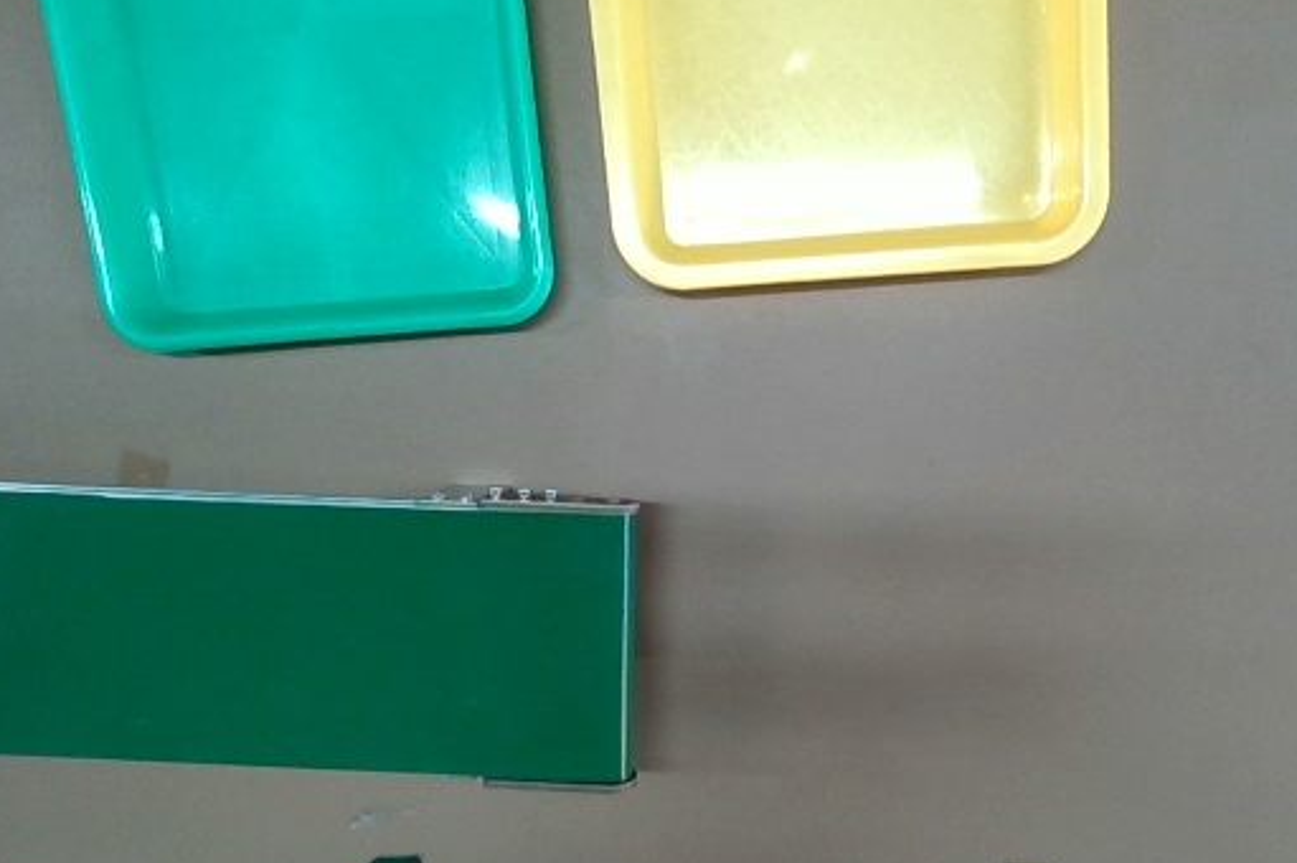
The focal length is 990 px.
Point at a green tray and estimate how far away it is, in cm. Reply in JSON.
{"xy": [300, 95], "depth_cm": 53.6}
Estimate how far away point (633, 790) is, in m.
0.609
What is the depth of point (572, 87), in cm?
53.2
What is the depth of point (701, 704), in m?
0.598
